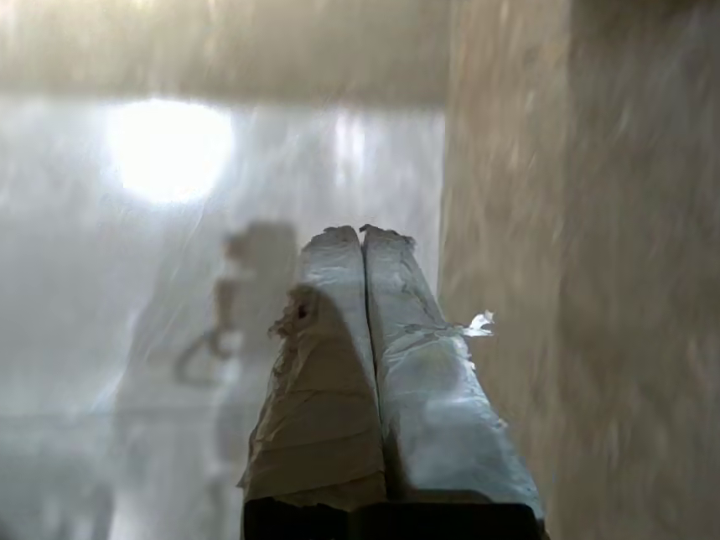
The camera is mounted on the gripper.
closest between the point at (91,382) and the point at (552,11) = point at (552,11)
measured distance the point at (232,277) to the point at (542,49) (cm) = 34.4
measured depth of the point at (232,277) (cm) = 54.2
